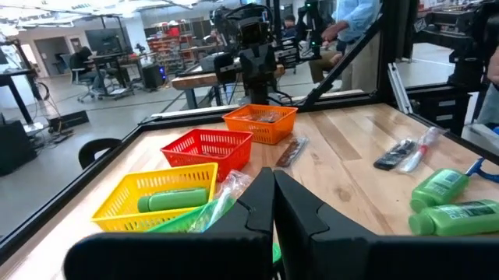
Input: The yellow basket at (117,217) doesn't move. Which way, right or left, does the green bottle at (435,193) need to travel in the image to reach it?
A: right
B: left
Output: B: left
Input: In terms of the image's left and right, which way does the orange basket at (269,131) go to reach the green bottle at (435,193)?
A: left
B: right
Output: B: right
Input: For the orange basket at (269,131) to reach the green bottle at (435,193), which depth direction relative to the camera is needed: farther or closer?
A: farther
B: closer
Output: B: closer
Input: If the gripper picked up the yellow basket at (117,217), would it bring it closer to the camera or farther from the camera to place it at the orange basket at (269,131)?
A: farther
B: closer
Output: A: farther
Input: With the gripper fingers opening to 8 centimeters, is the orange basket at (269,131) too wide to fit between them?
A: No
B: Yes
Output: B: Yes
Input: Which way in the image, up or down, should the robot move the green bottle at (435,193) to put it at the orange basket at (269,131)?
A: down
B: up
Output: B: up
